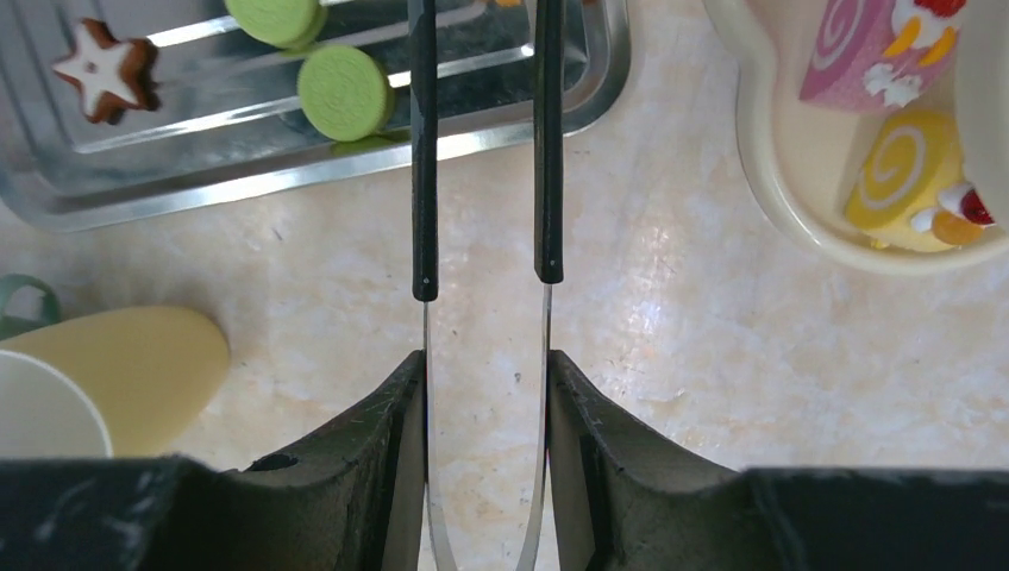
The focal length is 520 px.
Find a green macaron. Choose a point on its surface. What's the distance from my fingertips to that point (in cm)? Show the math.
Where the fingertips would meet: at (491, 360), depth ≈ 14.9 cm
Green macaron: at (345, 92), depth ≈ 25.6 cm
Ahead = object depth - fingertip depth = 25.6 - 14.9 = 10.7 cm
Right of the fingertips ≈ -7.6 cm
Down from the fingertips ≈ -11.9 cm
Total distance = sqrt(ahead^2 + right^2 + down^2) = sqrt(10.7^2 + (-7.6)^2 + (-11.9)^2) = 17.7 cm
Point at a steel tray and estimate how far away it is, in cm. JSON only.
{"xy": [229, 145], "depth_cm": 27.6}
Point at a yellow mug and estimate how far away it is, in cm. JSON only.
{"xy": [138, 357], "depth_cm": 23.7}
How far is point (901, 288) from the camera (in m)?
0.267
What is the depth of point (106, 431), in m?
0.207
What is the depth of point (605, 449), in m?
0.081
